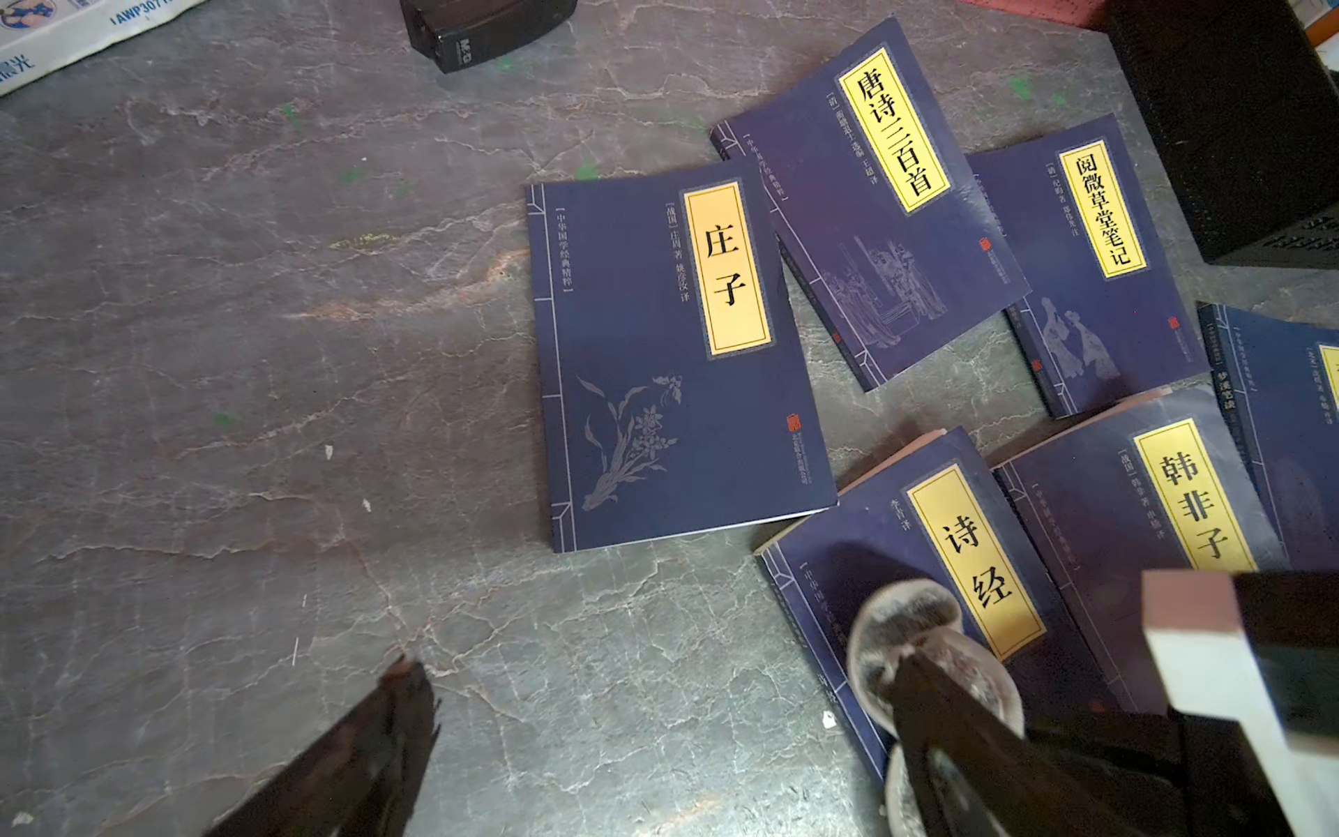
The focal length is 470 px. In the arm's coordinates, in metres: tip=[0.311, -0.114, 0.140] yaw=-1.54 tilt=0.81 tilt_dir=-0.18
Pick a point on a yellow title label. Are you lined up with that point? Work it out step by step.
Yellow title label: pixel (946, 507)
Spot straight below the gripper: (604, 626)
Error right in the picture ~ 0.180 m
Error up in the picture ~ 0.052 m
Picture right, in the arm's axes = (cos(yaw), sin(yaw)) = (cos(-1.54), sin(-1.54)) = (0.031, -1.000)
Picture up, in the arm's axes = (-sin(yaw), cos(yaw)) = (1.000, 0.031)
Move = error right * picture right + error up * picture up = 0.180 * (0.031, -1.000) + 0.052 * (1.000, 0.031) = (0.058, -0.178) m
Target = tip + move = (0.311, -0.114) + (0.058, -0.178) = (0.369, -0.292) m
Length of the move = sqrt(0.058**2 + (-0.178)**2) = 0.187 m
Lined up (within 0.02 m)? 0.187 >= 0.02, so no
